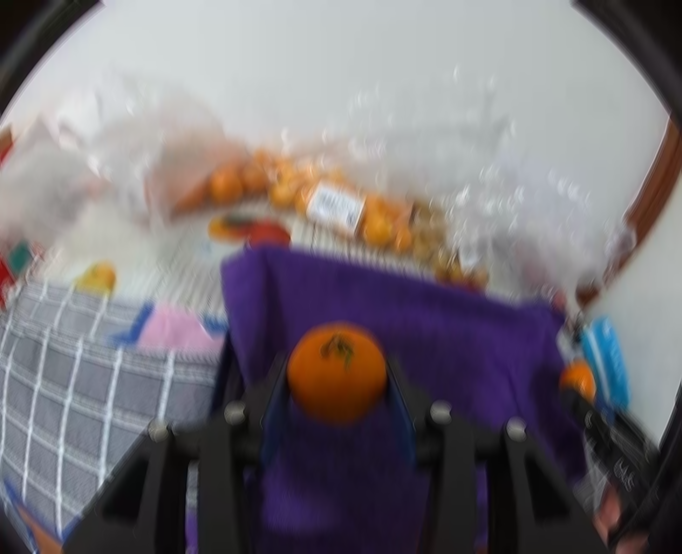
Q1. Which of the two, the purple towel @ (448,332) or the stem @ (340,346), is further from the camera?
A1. the purple towel

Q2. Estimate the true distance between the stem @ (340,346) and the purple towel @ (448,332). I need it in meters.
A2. approx. 0.156 metres

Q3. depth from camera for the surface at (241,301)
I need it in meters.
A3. approx. 0.151 metres

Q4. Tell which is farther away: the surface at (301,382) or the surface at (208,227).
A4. the surface at (208,227)

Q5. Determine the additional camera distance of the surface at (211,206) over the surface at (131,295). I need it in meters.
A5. approx. 0.086 metres

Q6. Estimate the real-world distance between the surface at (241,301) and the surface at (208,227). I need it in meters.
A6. approx. 0.126 metres

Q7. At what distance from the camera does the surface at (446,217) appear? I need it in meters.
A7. approx. 0.269 metres

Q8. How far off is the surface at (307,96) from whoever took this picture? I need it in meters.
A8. approx. 0.240 metres

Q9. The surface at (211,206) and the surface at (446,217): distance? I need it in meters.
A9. approx. 0.260 metres

